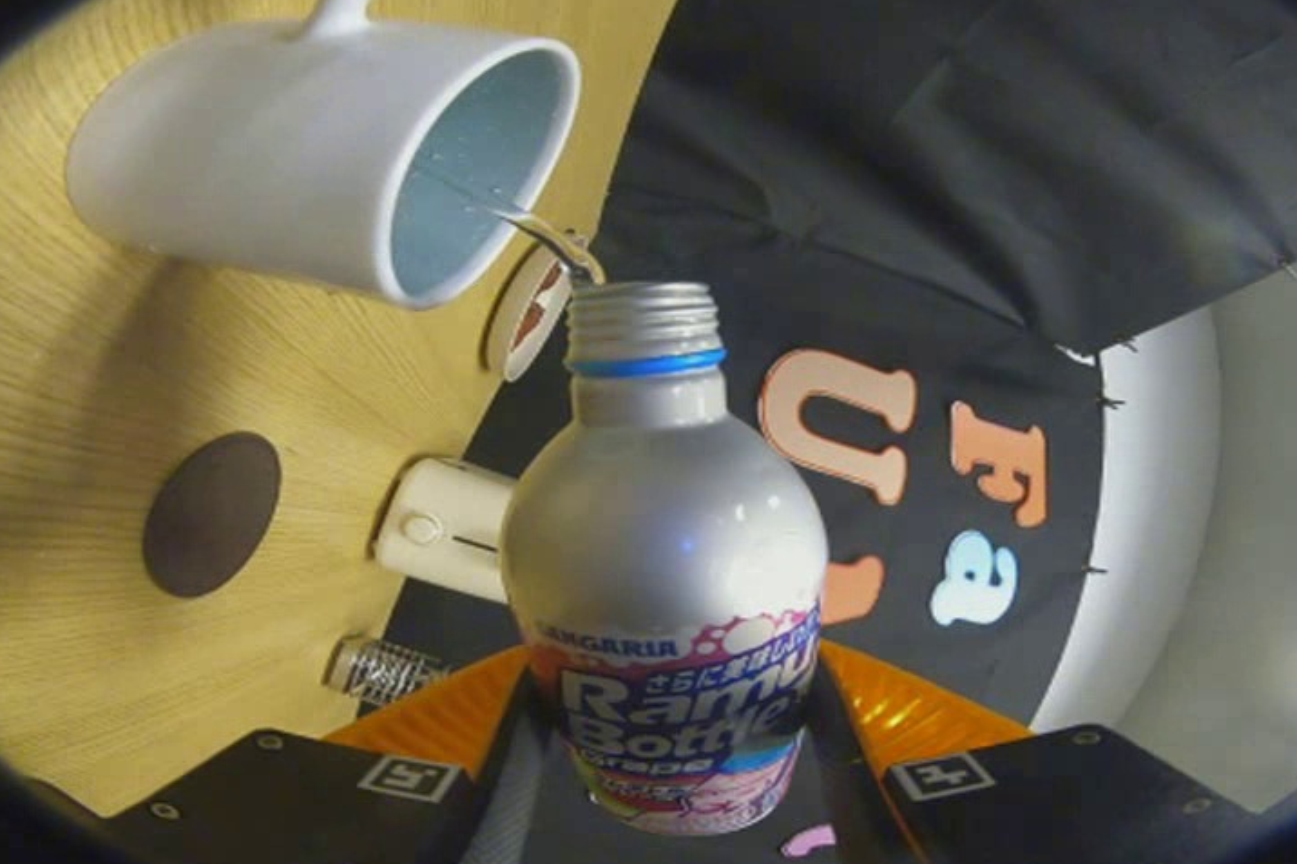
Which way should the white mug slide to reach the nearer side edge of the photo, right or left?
left
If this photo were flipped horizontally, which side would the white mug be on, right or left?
right
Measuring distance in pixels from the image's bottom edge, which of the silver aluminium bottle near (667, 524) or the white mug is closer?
the silver aluminium bottle
